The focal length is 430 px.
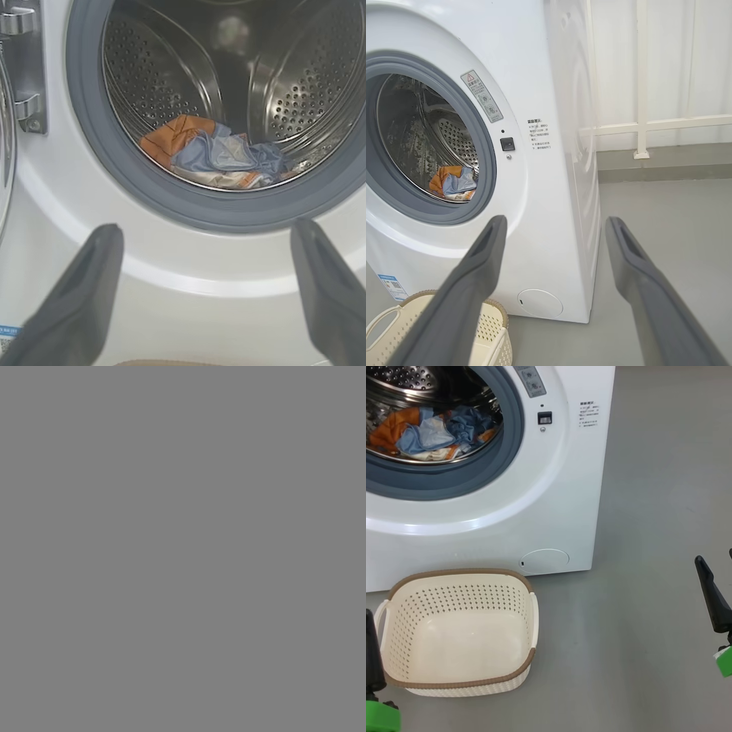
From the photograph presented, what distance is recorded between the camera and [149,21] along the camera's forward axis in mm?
639

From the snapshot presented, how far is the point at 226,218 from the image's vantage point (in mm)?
453

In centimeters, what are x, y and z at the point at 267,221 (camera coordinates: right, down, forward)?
(9.2, 4.2, 45.1)

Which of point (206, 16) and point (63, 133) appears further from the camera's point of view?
point (206, 16)

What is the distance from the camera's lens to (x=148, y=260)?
0.482 meters

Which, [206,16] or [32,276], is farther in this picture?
[206,16]

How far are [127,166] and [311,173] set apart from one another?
20.1 centimetres

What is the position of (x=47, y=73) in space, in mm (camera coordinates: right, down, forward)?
(-122, -99, 384)

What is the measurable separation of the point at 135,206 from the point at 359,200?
23.6 centimetres

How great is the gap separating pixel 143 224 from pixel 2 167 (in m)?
0.222

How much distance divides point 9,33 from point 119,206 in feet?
0.644

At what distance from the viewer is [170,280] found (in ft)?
1.583

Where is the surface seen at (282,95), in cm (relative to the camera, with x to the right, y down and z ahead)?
(16.5, -14.4, 67.8)

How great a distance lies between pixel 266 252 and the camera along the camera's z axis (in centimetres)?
47.1

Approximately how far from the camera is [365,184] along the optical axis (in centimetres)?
42.2

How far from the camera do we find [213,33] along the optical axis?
647 mm

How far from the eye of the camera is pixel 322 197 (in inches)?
16.95

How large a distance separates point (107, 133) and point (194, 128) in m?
0.155

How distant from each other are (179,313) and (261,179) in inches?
7.27

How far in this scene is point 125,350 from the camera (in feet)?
1.747
